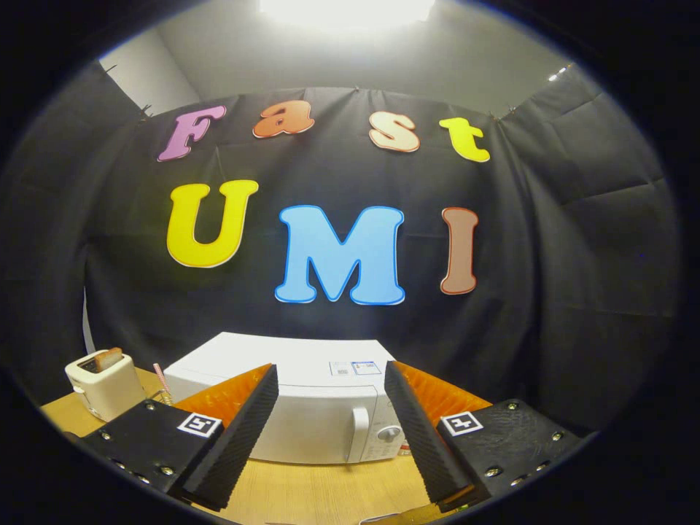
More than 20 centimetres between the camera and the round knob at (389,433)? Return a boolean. True
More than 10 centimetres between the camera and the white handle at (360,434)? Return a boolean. True
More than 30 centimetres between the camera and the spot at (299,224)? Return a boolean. True
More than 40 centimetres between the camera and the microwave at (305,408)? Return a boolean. False
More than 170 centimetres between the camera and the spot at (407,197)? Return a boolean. False
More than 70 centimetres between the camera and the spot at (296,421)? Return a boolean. False
